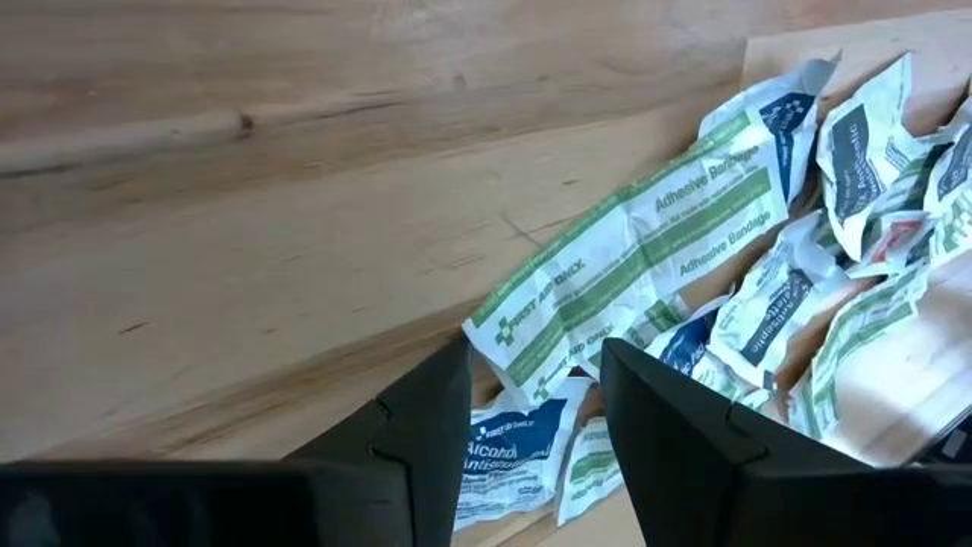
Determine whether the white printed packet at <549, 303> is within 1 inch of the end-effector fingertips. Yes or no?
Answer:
Yes
